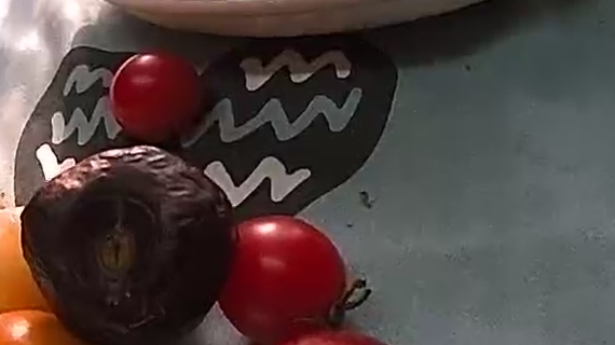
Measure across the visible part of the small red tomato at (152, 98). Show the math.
True size ≈ 3.1 cm
Opposite edges: (110, 98), (203, 98)
Size in pixels = 203 - 110 = 93 px
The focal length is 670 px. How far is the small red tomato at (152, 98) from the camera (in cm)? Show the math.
Distance from the camera = focal length · true size / size in pixels = 670 · 3.1 / 93 = 22.3 cm
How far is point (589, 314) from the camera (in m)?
0.148
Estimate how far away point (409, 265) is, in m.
0.169
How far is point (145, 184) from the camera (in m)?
0.137
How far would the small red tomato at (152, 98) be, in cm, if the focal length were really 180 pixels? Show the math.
Distance from the camera = focal length · true size / size in pixels = 180 · 3.1 / 93 = 6.0 cm
